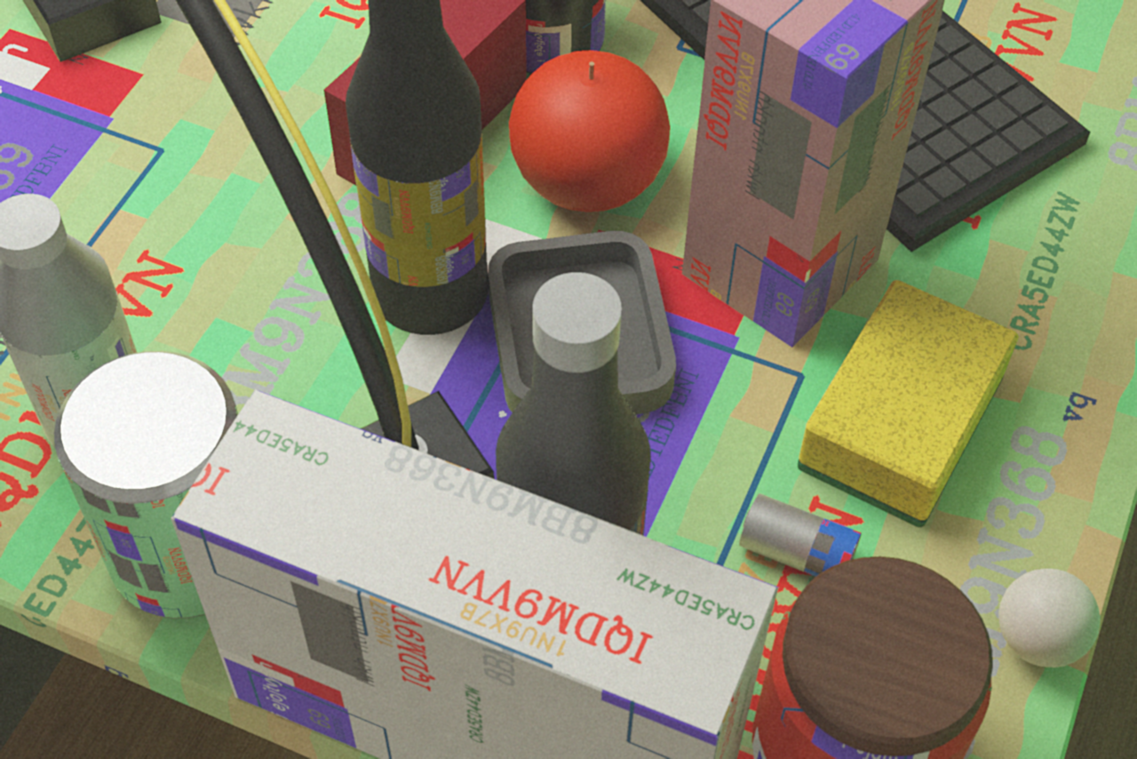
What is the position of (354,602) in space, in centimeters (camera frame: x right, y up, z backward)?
(-7.6, -7.9, -60.4)

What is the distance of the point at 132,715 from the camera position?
1592 millimetres

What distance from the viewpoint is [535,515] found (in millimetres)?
615

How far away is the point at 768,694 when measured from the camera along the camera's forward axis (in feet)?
2.213

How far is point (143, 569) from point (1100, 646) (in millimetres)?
1167

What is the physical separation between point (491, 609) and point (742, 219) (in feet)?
0.947

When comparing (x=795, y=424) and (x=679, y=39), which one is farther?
(x=679, y=39)

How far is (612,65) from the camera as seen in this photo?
0.859m

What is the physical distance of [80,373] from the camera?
0.755 meters

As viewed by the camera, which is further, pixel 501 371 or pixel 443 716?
pixel 501 371

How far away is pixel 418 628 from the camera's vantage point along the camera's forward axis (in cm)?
60.0

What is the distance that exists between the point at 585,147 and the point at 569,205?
40 millimetres

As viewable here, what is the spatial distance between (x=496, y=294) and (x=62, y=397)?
0.214 metres

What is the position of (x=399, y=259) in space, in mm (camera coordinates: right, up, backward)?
(-80, 57, -807)

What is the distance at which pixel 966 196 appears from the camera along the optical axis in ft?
2.928

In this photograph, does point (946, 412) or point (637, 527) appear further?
point (946, 412)

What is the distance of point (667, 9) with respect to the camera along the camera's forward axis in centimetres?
97.2
